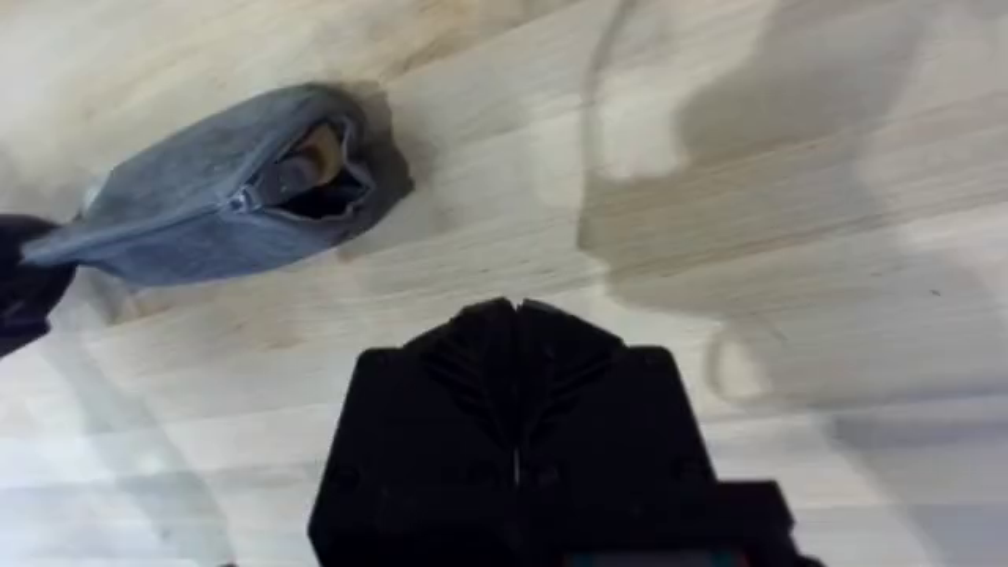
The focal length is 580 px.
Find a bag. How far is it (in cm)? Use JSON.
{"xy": [205, 199], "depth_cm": 27.3}
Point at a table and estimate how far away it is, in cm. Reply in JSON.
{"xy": [788, 237], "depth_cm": 27.1}
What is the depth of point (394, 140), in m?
0.322
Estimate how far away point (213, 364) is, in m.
0.432
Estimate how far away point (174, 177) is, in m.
0.290
